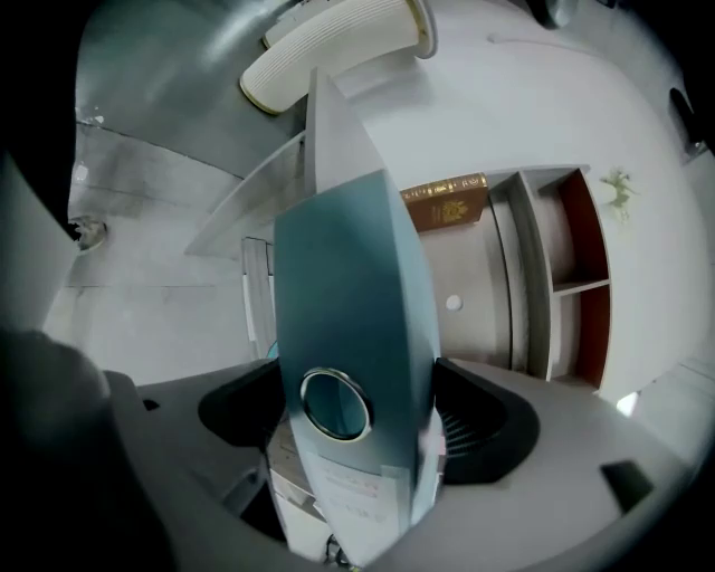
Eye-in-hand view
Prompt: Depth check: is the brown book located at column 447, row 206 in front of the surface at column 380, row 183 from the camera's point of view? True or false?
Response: false

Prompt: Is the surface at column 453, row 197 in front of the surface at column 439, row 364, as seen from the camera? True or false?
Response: false

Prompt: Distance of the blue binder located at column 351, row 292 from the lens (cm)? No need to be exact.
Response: 6 cm

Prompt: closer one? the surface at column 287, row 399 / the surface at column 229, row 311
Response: the surface at column 287, row 399

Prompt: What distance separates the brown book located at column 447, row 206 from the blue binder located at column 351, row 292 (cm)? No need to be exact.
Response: 42 cm

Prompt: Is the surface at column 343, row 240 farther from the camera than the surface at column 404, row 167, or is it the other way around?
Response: the surface at column 404, row 167

